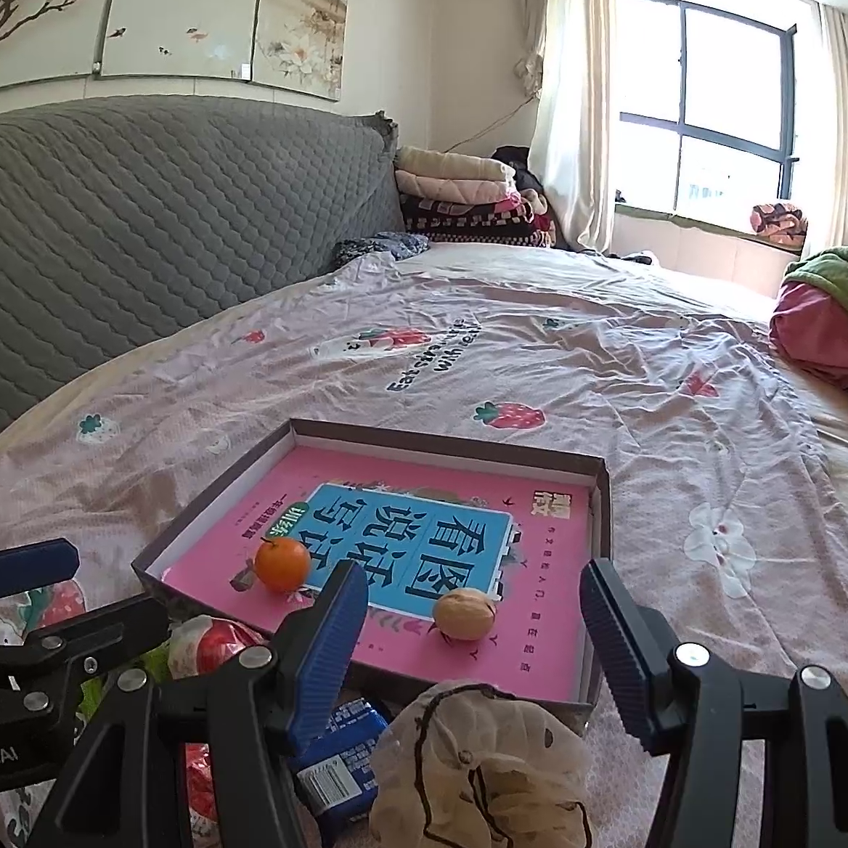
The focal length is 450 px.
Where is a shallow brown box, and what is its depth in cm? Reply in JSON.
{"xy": [602, 496], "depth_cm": 32.9}
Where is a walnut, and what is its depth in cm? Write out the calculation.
Location: (463, 614)
Opposite edges: (432, 614), (496, 614)
Size in the image = 496 − 432 = 64 px
Physical size ≈ 3.5 cm
Depth = focal length × physical size / size in the image = 450 × 3.5 / 64 = 24.6 cm
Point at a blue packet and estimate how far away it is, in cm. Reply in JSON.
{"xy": [335, 751], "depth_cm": 16.1}
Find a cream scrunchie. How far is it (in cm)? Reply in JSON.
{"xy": [481, 773], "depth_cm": 13.9}
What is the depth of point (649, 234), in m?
2.394
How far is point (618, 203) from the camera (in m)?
2.385
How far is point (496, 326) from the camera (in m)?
0.702
